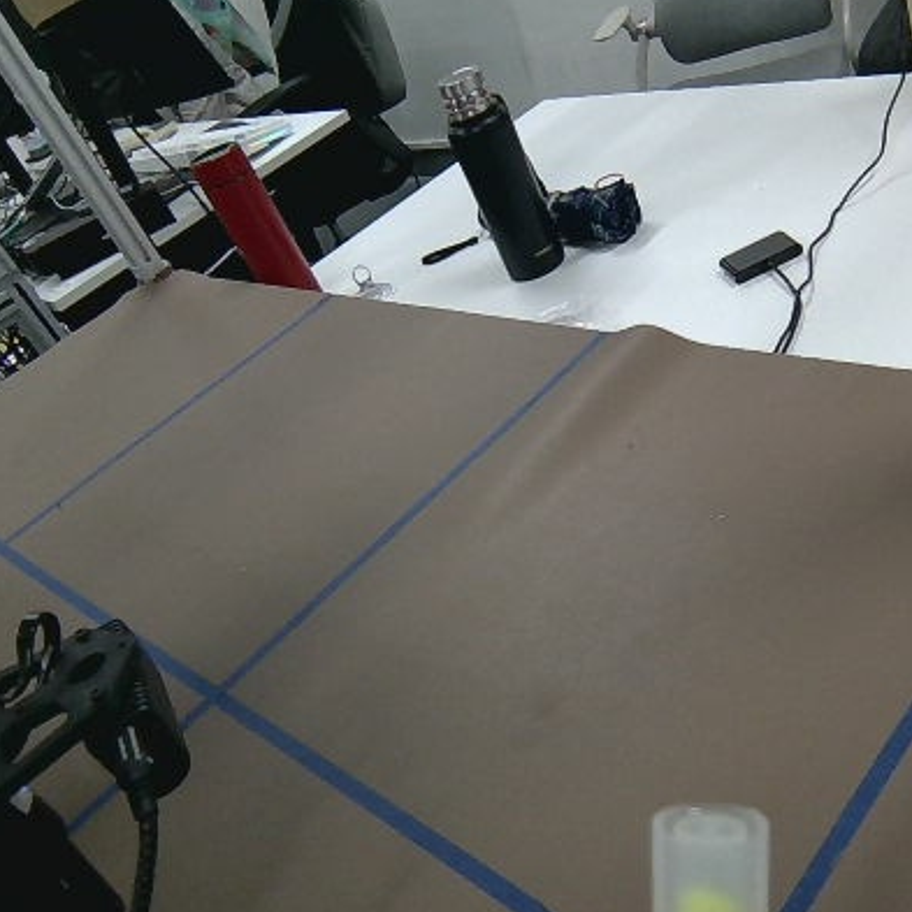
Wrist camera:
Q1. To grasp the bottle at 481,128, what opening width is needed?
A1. Just about 71 millimeters.

